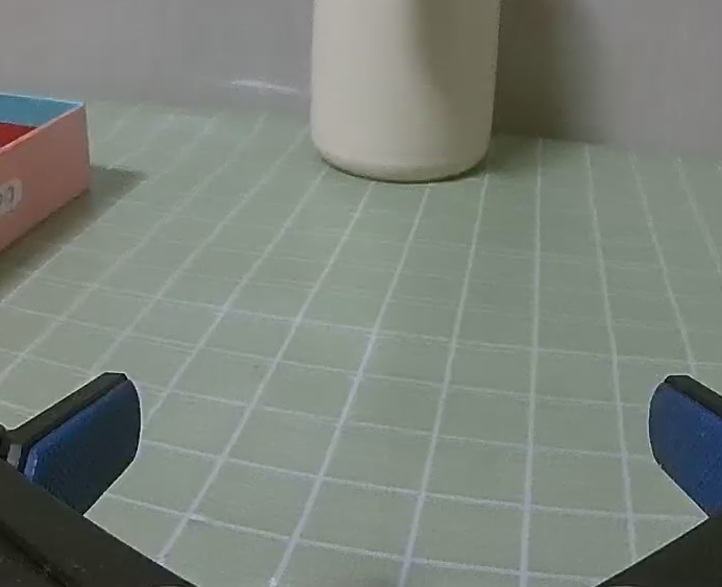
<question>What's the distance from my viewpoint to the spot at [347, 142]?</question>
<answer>0.521 m</answer>
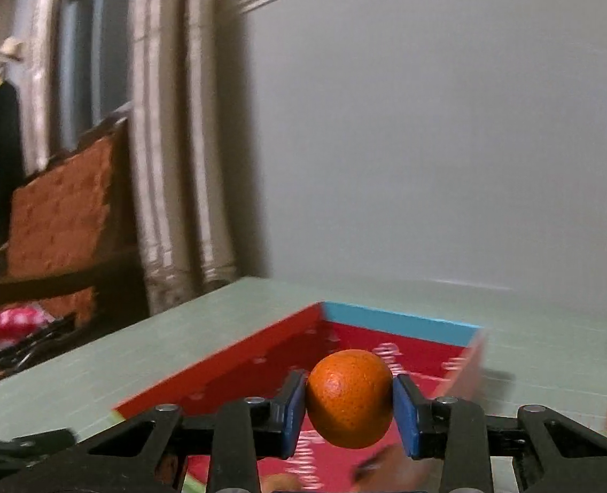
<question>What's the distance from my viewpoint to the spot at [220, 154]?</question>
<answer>0.801 m</answer>
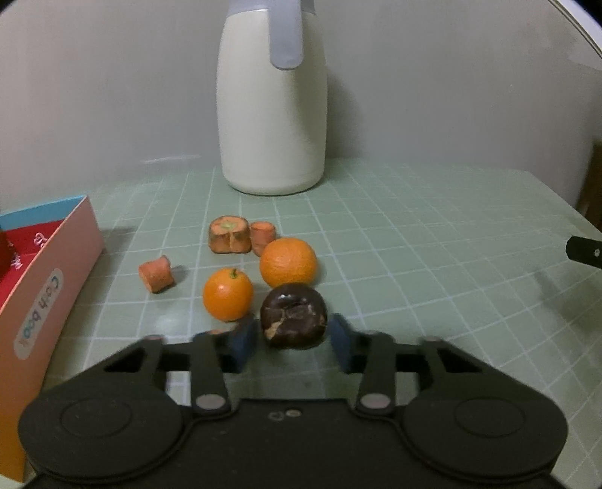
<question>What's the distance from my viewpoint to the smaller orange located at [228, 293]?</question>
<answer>0.157 m</answer>
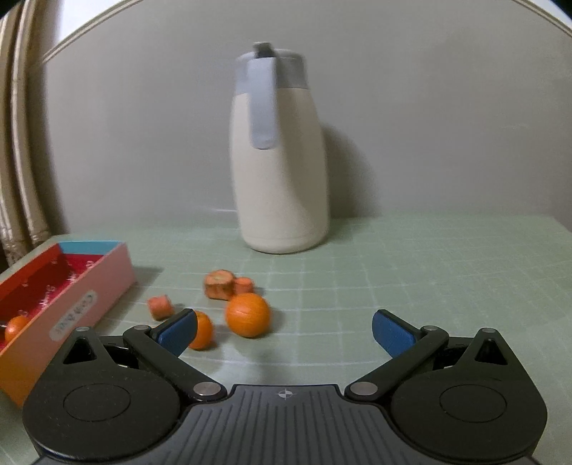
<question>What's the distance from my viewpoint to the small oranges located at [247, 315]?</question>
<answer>0.209 m</answer>
